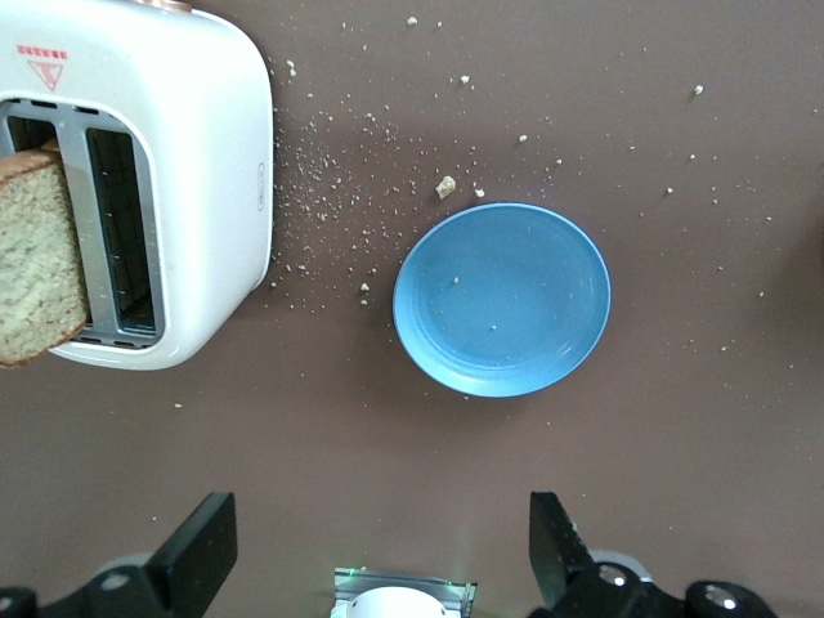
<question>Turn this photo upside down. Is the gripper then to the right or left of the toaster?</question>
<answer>left</answer>
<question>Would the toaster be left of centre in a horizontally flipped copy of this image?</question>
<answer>no</answer>
